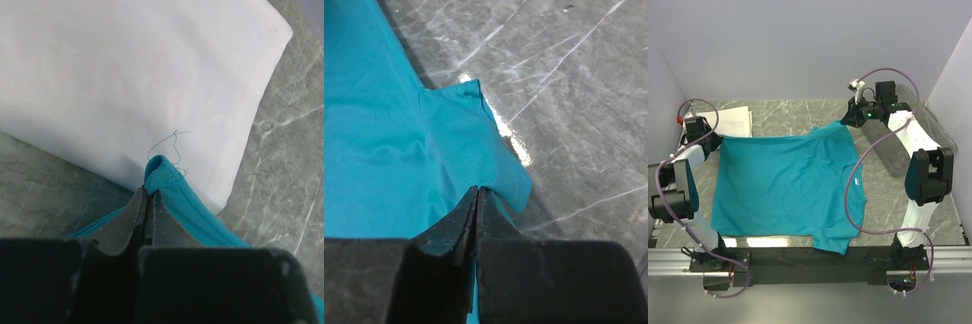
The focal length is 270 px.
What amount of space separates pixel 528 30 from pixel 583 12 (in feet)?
0.237

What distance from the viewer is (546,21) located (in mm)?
343

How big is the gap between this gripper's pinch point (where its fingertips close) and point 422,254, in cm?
10.9

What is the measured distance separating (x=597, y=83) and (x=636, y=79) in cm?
4.3

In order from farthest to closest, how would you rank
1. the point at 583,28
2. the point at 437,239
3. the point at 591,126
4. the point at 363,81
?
the point at 363,81 → the point at 583,28 → the point at 591,126 → the point at 437,239

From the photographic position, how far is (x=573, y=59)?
326 millimetres

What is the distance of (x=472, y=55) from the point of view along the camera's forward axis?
36.0 cm

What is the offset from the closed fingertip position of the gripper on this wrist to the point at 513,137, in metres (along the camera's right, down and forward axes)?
(0.038, -0.048, 0.178)

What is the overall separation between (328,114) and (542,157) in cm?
32.2

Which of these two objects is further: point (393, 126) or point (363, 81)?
point (363, 81)

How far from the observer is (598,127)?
12.06 inches

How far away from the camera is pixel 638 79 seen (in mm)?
304

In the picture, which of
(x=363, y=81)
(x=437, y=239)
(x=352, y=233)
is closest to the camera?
(x=437, y=239)

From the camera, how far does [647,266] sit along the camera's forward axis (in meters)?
0.272

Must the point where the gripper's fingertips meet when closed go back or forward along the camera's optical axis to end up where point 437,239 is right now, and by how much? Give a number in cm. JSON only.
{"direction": "back", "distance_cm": 7.1}

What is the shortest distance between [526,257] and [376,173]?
36.3cm

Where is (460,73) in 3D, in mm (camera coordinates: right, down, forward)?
(-34, -121, 360)

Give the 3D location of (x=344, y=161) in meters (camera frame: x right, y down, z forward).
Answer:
(-0.201, 0.000, 0.377)

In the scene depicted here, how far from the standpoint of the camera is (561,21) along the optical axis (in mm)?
338

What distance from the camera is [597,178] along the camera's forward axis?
0.298 meters

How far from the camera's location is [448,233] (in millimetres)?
84

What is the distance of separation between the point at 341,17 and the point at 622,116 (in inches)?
17.49

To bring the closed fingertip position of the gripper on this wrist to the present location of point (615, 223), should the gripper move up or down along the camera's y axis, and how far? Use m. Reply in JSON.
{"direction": "down", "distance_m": 0.049}

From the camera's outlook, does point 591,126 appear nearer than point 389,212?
Yes

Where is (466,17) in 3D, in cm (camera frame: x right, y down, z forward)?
(-2.7, -20.5, 37.2)

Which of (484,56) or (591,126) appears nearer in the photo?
(591,126)
